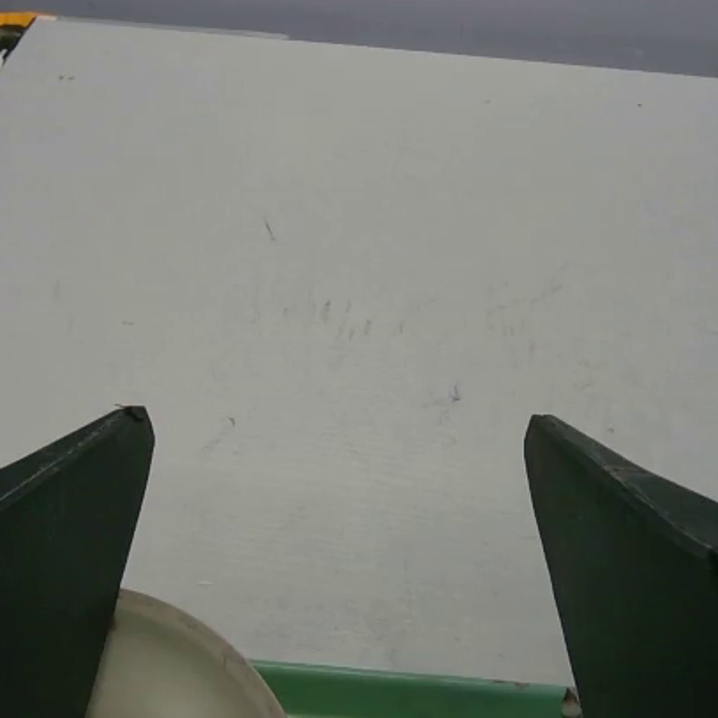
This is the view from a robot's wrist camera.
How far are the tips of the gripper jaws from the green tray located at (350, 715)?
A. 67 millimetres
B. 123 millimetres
B.
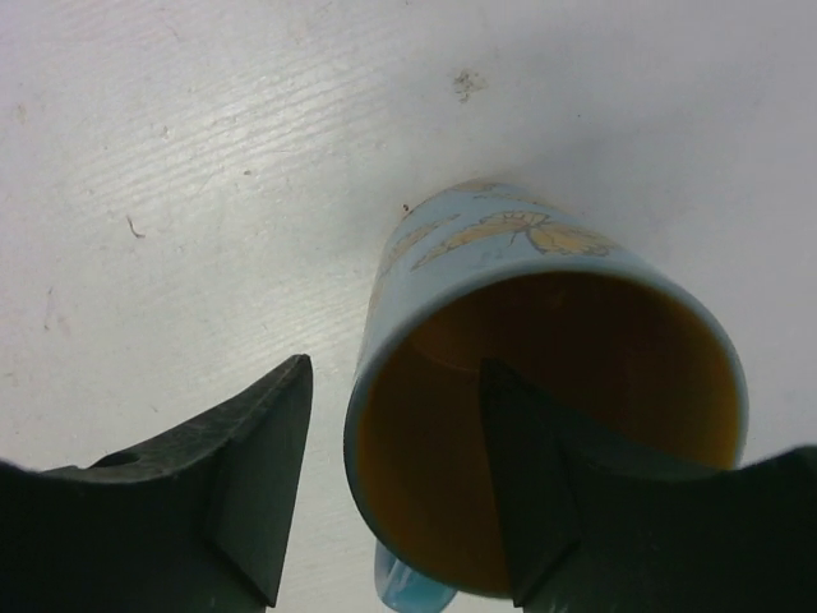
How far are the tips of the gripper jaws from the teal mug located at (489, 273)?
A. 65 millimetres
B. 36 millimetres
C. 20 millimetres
A.
